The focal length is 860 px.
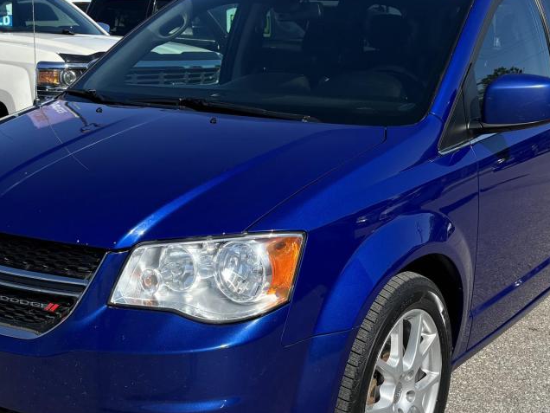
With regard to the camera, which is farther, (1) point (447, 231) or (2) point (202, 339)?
(1) point (447, 231)

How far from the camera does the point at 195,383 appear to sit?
217 cm

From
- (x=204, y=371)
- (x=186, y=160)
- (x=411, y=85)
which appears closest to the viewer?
(x=204, y=371)

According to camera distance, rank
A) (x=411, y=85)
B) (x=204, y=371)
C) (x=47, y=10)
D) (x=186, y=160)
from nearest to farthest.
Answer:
(x=204, y=371) → (x=186, y=160) → (x=411, y=85) → (x=47, y=10)

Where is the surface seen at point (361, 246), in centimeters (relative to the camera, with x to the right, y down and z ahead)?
(24, 11, 245)

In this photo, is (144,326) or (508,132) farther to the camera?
(508,132)

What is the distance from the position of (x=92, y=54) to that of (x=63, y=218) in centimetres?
414

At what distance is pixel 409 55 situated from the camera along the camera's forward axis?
322 centimetres

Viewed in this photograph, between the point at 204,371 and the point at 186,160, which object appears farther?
the point at 186,160

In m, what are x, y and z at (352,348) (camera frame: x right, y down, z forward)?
(0.21, 0.39, 2.43)

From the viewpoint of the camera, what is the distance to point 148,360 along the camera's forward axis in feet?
7.09

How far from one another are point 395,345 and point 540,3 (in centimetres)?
196

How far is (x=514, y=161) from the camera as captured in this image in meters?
3.32

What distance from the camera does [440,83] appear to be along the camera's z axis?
9.97 ft

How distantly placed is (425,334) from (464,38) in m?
1.11

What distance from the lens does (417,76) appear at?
3112mm

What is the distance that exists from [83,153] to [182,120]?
1.42ft

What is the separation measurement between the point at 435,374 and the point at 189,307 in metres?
1.07

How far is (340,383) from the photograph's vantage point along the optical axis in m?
2.40

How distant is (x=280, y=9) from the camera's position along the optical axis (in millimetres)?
3708

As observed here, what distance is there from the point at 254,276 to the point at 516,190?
1.51 meters

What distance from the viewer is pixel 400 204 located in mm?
2611

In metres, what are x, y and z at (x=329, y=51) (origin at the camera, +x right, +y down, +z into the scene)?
(0.21, -0.61, 3.39)
